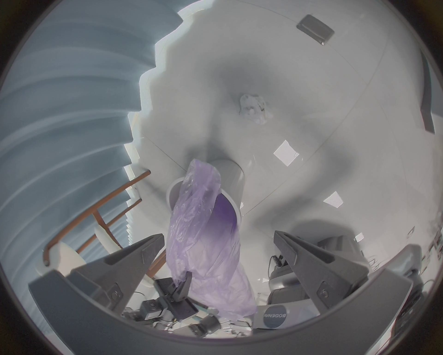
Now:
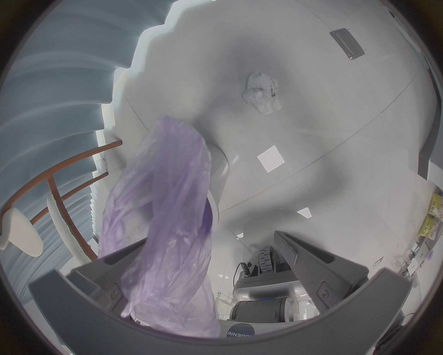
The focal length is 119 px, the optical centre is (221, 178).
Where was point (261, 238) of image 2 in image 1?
[287, 230]
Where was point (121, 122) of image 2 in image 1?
[145, 155]
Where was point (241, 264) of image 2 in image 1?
[272, 257]
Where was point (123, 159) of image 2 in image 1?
[153, 184]
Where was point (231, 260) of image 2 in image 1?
[264, 255]
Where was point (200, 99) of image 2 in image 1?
[206, 124]
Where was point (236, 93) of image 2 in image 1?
[234, 113]
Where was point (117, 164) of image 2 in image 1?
[148, 190]
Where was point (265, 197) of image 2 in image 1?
[280, 192]
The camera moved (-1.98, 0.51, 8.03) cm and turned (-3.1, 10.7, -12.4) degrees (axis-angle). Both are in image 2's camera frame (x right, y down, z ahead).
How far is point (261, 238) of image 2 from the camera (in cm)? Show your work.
In image 1: (287, 230)
Lens distortion: too large to triangulate
Estimated depth ≈ 51.6 cm
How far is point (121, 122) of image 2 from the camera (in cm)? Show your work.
In image 1: (145, 155)
Lens distortion: too large to triangulate
Estimated depth ≈ 45.7 cm
